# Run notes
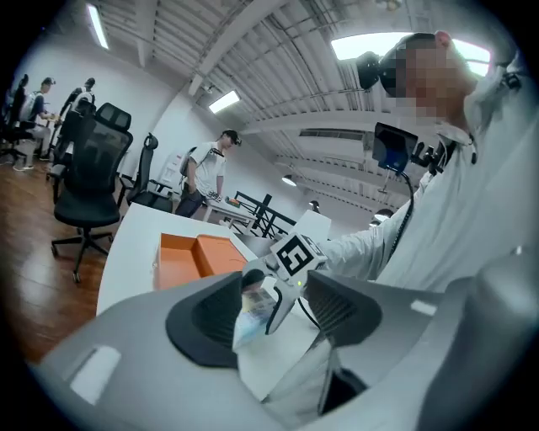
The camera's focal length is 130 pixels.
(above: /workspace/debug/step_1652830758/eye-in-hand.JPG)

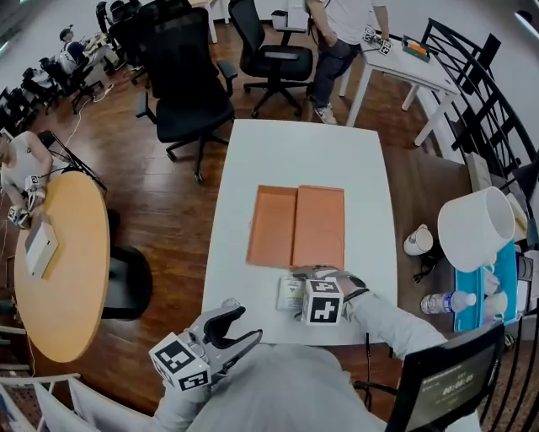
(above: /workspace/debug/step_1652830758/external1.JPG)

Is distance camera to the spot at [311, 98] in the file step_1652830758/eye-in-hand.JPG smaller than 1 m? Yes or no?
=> No.
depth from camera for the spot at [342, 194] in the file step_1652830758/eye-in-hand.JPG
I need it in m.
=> About 4.65 m from the camera.
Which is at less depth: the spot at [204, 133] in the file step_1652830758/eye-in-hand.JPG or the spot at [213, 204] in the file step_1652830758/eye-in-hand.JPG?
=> The spot at [213, 204] in the file step_1652830758/eye-in-hand.JPG, it seems.
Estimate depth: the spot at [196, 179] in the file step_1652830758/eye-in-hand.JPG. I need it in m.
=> 1.37 m.
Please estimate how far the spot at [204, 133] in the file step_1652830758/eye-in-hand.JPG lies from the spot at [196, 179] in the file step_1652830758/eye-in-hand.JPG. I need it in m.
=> Straight line: 2.72 m.
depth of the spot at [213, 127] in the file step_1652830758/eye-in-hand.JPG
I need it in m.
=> 3.12 m or so.
